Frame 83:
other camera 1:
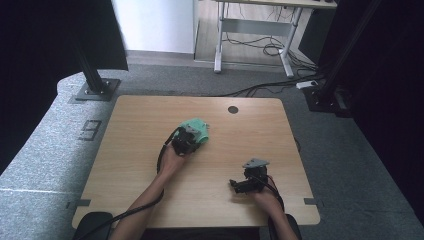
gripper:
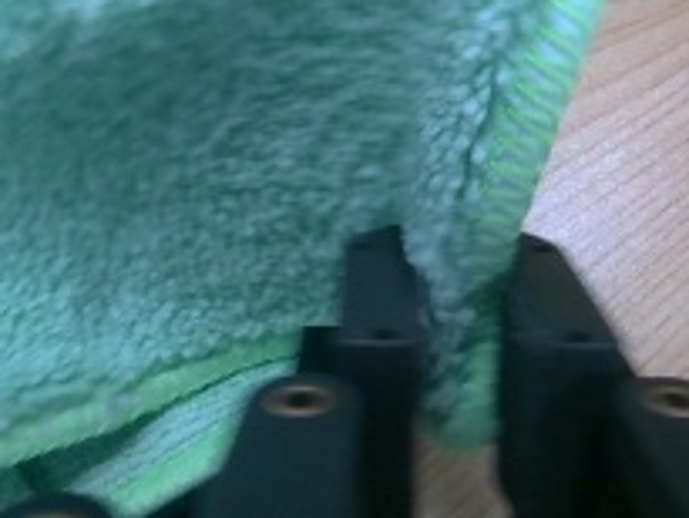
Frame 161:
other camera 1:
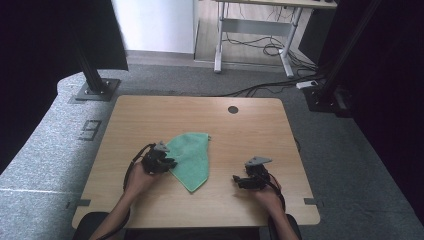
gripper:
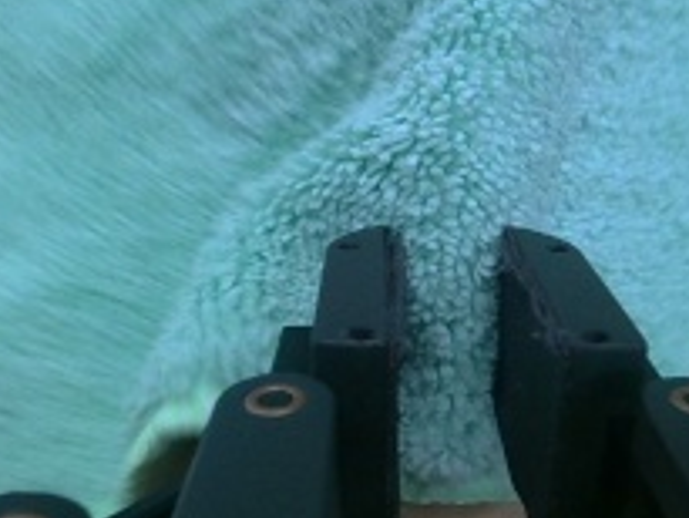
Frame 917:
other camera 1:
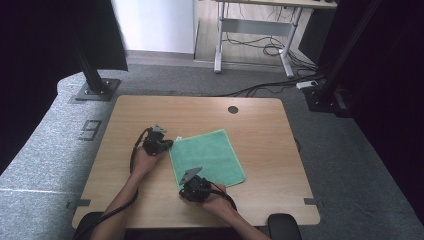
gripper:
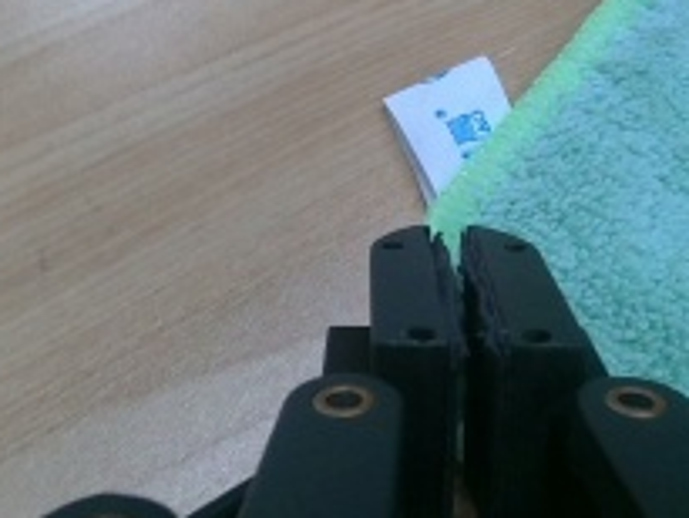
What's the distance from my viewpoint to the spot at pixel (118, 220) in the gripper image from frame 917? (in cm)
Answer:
12.1 cm
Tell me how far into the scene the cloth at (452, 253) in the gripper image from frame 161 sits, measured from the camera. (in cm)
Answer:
10.8 cm
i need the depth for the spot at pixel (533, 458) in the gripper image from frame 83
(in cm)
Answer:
7.9 cm
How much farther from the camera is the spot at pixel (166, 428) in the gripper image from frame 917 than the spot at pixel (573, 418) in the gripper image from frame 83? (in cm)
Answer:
2.7 cm
